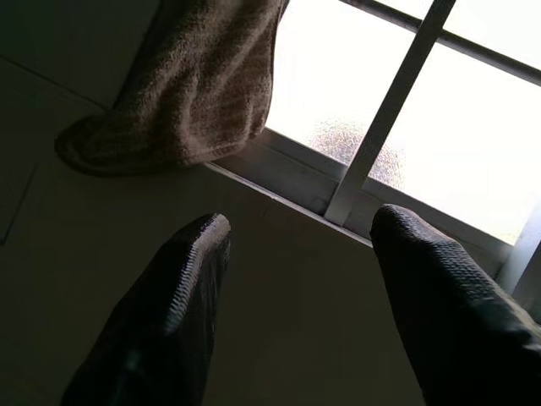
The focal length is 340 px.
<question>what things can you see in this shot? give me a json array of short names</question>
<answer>["brown cloth", "window", "window frame", "wall", "two dark gripper fingers"]</answer>
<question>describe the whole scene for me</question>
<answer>it's a dim, tilted view of a plain surface next to a bright window with a metal frame. a brown, fuzzy cloth lies by the window at the upper left. two dark, textured gripper fingers reach in from the bottom, and nothing is held between them.</answer>
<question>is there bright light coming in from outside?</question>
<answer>yes, bright light is coming in through the glass.</answer>
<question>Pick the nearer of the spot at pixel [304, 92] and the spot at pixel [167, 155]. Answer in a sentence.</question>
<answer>The spot at pixel [167, 155] is nearer the lens.</answer>
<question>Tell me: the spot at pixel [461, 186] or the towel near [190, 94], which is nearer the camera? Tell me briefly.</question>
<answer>Should be the towel near [190, 94].</answer>
